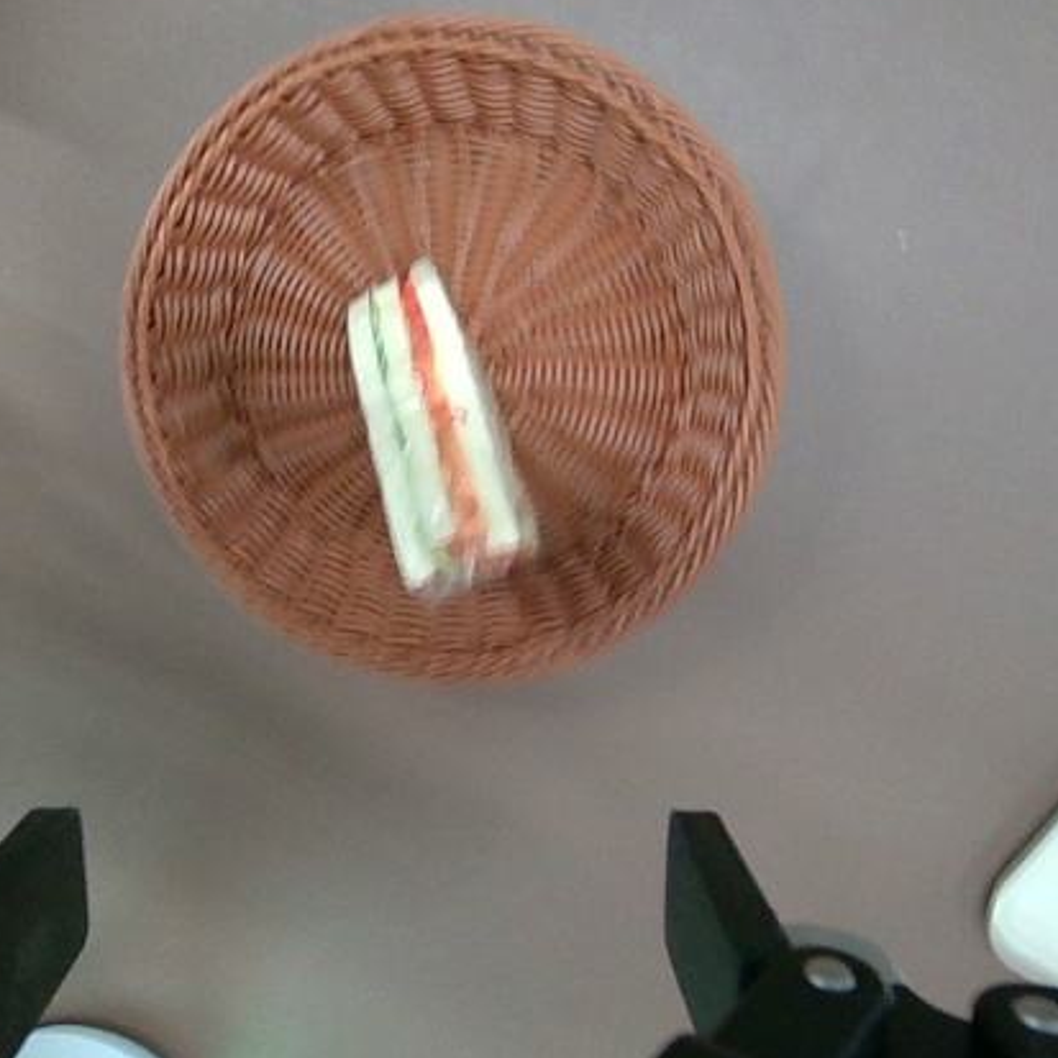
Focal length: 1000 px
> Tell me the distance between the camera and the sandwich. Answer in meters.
0.405 m
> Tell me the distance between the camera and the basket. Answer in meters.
0.454 m
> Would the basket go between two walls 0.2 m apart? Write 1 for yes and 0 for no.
0
